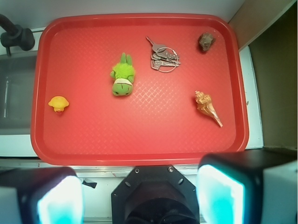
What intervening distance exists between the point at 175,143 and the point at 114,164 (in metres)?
0.12

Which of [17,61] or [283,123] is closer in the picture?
[283,123]

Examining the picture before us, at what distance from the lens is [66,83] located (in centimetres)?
30.8

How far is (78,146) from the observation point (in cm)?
29.3

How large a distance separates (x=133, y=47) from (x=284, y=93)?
11.80 inches

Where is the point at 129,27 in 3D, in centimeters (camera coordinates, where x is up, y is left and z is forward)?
(18.9, 2.6, 32.7)

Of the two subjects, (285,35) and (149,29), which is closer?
(285,35)

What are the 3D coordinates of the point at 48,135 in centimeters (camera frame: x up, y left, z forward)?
(-4.3, 18.4, 29.5)

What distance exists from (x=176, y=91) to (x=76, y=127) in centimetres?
20.9

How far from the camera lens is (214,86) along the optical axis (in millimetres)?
309

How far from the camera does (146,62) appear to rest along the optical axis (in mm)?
315

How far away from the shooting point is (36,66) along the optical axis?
0.983 ft

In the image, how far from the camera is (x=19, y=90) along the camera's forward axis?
0.31 m

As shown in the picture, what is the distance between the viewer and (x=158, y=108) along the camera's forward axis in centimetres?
30.2

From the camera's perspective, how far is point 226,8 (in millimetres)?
298

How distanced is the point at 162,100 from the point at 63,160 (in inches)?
8.62

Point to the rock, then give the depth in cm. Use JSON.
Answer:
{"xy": [206, 41], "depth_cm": 29.6}
